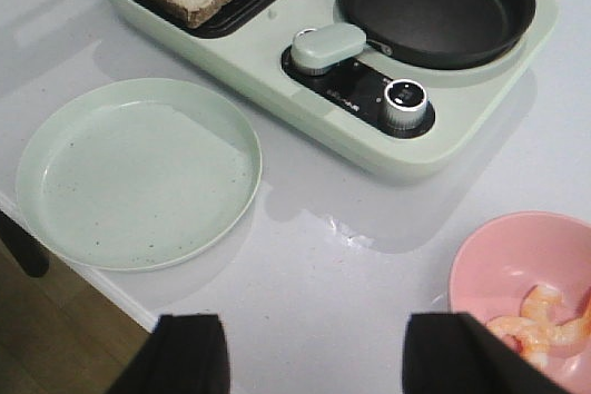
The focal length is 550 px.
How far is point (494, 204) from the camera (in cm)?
44.5
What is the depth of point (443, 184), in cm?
45.3
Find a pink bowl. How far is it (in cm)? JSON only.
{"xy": [524, 249], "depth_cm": 38.3}
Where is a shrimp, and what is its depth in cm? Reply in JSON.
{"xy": [530, 335], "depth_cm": 36.7}
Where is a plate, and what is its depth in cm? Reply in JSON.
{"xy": [141, 171], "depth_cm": 44.5}
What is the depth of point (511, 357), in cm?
9.2
